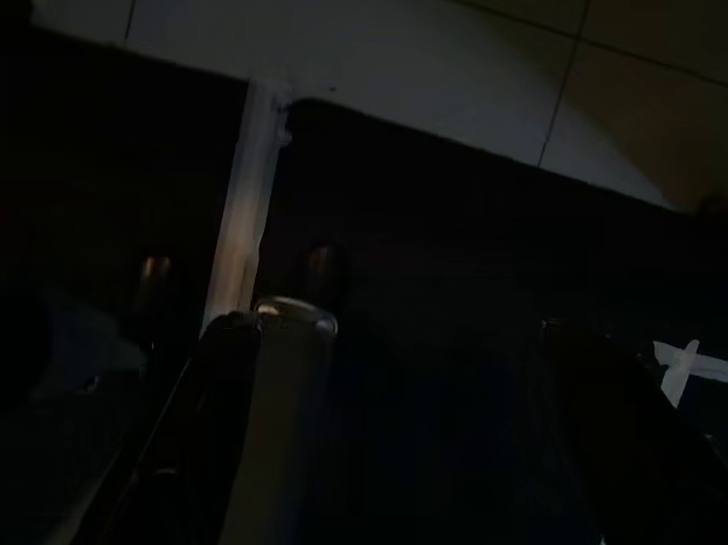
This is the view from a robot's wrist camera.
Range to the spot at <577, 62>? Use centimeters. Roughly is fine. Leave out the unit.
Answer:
65
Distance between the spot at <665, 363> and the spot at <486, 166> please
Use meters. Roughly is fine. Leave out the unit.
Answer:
0.38
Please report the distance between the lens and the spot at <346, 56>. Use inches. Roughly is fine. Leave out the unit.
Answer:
25
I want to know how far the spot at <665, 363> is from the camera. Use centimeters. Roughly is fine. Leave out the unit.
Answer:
67
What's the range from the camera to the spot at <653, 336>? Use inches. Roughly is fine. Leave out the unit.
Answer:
26
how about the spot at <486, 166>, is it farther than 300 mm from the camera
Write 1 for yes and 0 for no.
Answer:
1
